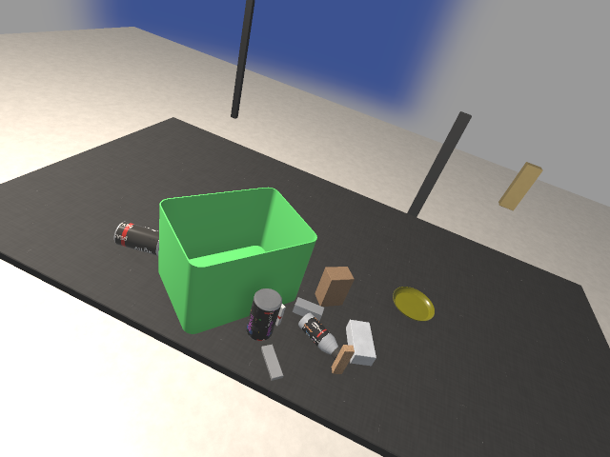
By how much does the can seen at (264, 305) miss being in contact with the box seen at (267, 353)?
1.7 cm
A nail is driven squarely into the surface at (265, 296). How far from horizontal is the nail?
90 deg
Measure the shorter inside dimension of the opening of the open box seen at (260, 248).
23.6 cm
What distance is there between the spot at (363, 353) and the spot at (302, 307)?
19.1 cm
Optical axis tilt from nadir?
54 deg
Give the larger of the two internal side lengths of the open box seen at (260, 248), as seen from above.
31.4 cm
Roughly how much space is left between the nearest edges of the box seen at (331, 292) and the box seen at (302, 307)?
2.6 cm
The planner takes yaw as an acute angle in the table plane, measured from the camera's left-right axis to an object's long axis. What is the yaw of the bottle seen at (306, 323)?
47 deg
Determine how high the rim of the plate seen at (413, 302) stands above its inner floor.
1.4 cm
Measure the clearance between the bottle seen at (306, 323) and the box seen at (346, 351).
0.9 cm
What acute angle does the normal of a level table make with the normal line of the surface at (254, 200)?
90 deg
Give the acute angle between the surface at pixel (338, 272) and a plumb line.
90 deg
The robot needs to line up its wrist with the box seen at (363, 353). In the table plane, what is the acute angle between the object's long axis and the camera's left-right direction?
89 deg
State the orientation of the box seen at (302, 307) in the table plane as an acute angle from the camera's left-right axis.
16 deg
